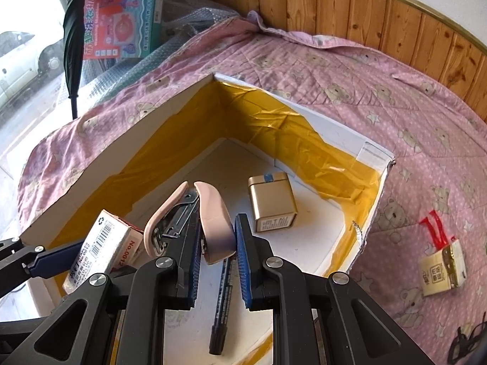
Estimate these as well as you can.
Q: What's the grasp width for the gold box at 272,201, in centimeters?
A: 4.6 centimetres.
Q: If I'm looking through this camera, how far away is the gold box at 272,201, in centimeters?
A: 21.9 centimetres.
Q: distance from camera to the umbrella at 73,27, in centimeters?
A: 43.1 centimetres.
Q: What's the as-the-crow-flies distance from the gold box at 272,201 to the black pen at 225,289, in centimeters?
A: 10.8 centimetres.
